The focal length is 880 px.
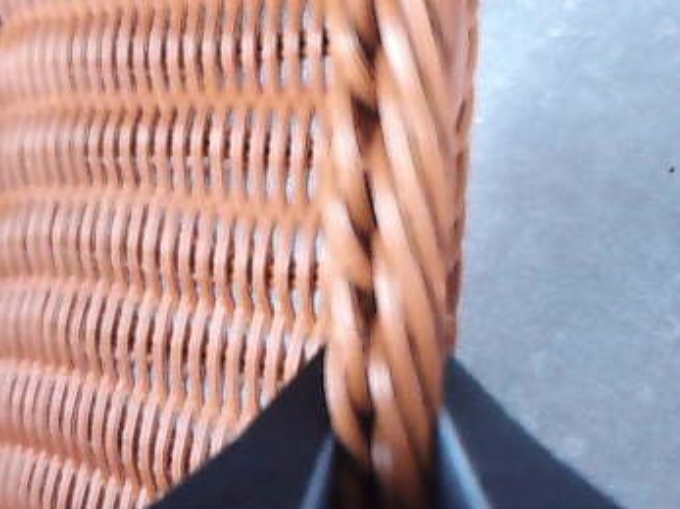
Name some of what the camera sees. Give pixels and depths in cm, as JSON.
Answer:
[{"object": "wicker basket", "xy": [145, 190], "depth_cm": 20.1}]

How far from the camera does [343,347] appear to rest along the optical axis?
95mm

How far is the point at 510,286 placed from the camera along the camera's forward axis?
489 millimetres

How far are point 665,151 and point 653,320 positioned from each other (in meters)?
0.107

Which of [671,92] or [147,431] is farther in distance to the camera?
[671,92]

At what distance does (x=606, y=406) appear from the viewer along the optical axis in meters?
0.454

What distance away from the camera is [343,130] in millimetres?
95

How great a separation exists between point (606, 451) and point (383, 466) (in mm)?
381

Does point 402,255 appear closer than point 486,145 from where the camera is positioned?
Yes

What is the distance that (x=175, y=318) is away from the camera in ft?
0.634

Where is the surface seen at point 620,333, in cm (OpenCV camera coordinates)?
(14.9, 4.2, 46.8)

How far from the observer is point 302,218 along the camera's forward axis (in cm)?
17.3

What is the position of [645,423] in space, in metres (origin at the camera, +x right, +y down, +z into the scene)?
(0.154, 0.086, 0.447)

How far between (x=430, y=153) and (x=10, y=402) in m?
0.170

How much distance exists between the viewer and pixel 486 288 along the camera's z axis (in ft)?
1.610

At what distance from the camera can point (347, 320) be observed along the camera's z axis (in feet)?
0.312

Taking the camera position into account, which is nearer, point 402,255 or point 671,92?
point 402,255

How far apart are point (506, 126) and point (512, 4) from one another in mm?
97
